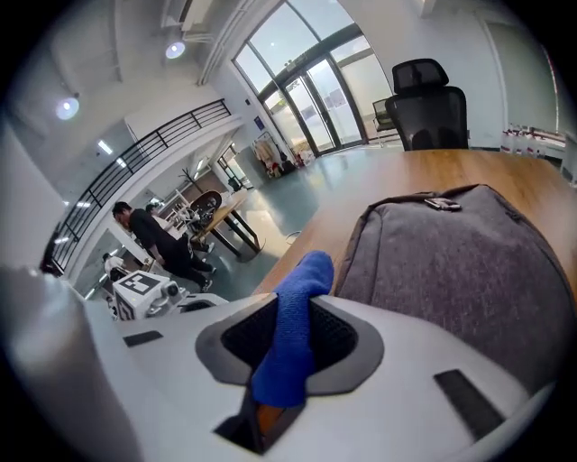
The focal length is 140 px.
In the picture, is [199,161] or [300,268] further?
[199,161]

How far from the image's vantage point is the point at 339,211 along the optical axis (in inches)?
16.37

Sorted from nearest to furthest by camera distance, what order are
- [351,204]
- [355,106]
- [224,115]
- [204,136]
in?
1. [351,204]
2. [355,106]
3. [204,136]
4. [224,115]

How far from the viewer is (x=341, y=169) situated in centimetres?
273.1

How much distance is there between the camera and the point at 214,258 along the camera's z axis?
8.358ft

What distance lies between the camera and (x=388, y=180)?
1.306 ft

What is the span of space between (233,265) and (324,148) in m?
4.090

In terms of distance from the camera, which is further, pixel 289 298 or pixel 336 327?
pixel 289 298

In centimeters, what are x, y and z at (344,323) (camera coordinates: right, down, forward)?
(3.0, 5.1, 6.1)

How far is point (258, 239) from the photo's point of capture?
7.297ft

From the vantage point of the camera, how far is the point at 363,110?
8.024 feet

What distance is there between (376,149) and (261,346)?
3.765 meters

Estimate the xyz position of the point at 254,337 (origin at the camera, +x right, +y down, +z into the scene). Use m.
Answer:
(-0.022, 0.069, 0.071)

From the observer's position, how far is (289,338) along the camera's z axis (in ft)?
0.270

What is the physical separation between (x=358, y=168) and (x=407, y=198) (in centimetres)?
41.7

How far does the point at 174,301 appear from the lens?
0.155m

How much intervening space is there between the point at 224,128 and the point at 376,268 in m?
5.737

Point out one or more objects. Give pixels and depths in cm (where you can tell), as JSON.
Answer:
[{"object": "cloth", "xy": [293, 335], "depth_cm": 8.3}, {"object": "backpack", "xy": [452, 262]}]
